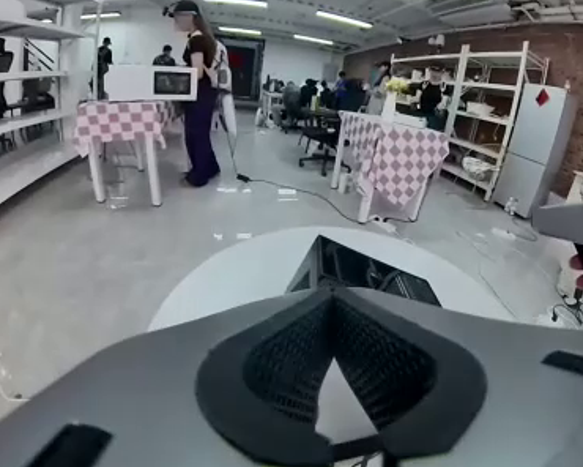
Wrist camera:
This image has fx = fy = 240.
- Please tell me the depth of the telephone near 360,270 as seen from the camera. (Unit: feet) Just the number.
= 0.9
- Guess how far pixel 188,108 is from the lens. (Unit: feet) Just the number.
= 5.4
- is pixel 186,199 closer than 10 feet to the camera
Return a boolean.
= true
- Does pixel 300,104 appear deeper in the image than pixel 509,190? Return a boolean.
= true
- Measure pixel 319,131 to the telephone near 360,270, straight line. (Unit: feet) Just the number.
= 8.5
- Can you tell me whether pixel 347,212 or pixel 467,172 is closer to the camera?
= pixel 347,212
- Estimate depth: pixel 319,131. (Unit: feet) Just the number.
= 8.4
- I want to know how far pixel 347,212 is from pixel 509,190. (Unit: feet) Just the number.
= 6.7
